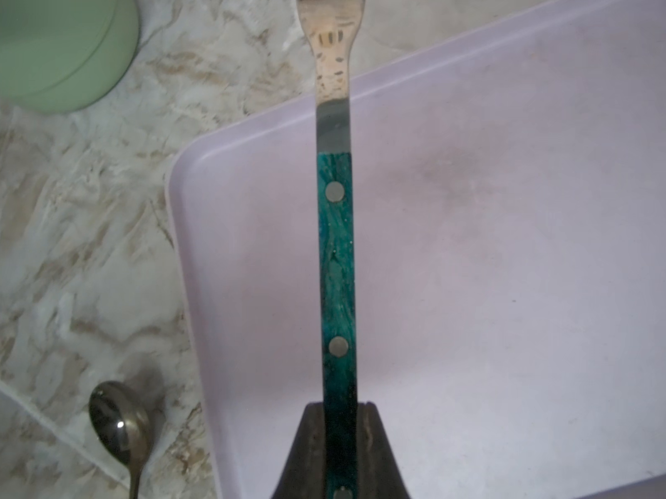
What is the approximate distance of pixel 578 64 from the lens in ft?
0.579

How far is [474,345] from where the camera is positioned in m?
0.156

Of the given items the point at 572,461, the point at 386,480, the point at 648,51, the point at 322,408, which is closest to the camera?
the point at 386,480

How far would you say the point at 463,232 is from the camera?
0.552 ft

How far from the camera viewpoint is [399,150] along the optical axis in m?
0.184

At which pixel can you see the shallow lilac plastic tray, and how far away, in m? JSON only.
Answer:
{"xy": [511, 259], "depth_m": 0.161}

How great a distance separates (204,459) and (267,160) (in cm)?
18.3

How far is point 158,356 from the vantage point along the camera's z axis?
18.7 cm

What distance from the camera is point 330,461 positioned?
0.078 m

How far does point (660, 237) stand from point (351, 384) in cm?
20.0

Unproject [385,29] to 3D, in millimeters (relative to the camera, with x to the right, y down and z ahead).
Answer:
(39, -149, 204)

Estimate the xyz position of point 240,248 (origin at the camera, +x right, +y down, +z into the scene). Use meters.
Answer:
(-0.061, 0.000, 0.188)

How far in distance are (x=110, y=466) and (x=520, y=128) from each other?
0.329 metres

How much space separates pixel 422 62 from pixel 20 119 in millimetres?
318

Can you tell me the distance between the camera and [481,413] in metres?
0.149

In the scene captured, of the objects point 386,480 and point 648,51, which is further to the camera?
point 648,51

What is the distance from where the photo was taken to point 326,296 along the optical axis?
0.274 ft
